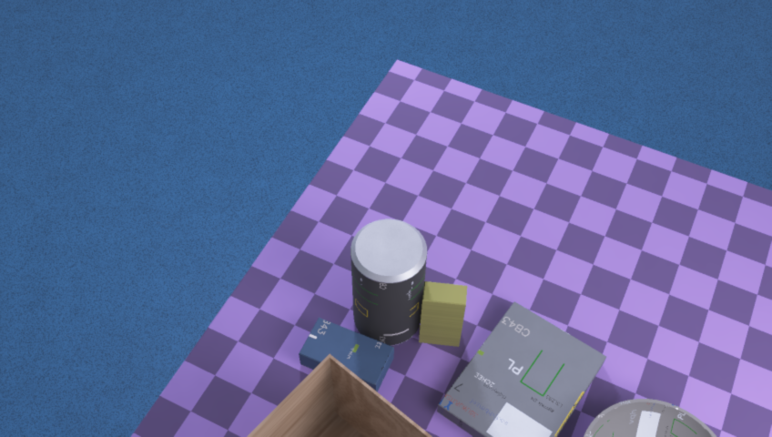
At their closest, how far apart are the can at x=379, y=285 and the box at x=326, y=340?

0.5 cm.

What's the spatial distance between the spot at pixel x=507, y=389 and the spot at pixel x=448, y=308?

9.3 cm.

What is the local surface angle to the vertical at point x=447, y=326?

0°.

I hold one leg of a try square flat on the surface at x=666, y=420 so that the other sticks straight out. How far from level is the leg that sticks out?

35°.

